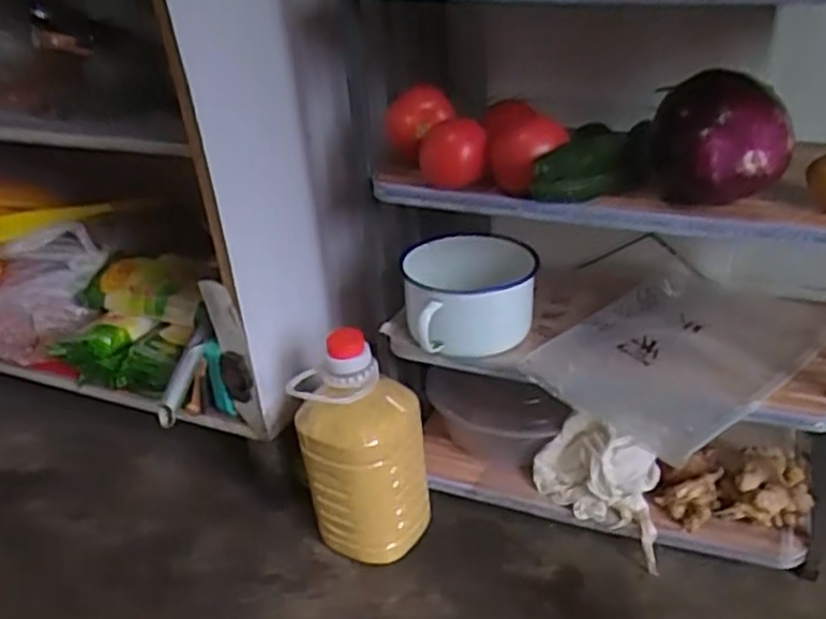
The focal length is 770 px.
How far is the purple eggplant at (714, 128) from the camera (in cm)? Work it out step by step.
Edges: (650, 136), (795, 136)
True size: about 12.0 cm
Size in the image = 795 - 650 = 145 px
Depth = focal length * true size / size in the image = 770 * 12.0 / 145 = 63.7 cm
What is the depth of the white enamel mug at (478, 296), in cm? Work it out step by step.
Edges: (400, 269), (539, 269)
True size: about 14.6 cm
Size in the image = 539 - 400 = 139 px
Depth = focal length * true size / size in the image = 770 * 14.6 / 139 = 80.9 cm
